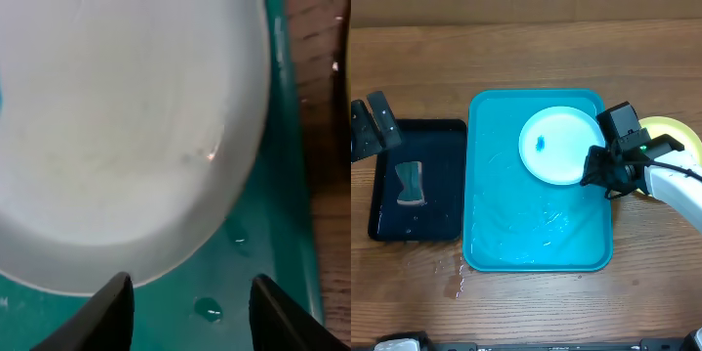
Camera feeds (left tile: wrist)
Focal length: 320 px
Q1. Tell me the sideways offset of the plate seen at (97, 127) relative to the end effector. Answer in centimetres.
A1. Something like 4.2 centimetres to the left.

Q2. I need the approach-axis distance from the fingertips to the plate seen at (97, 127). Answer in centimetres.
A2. The plate seen at (97, 127) is 6.6 centimetres ahead.

